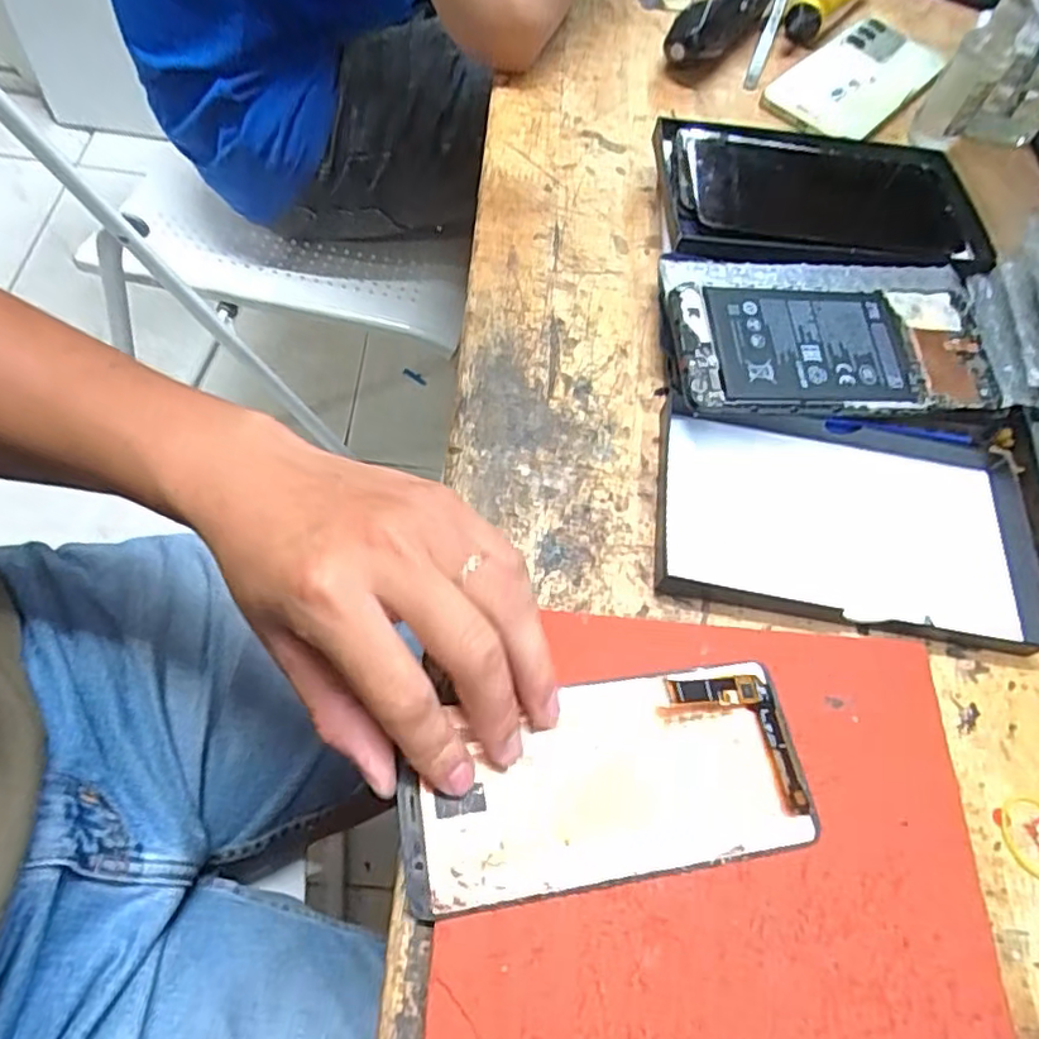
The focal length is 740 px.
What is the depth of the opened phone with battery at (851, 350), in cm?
36.0
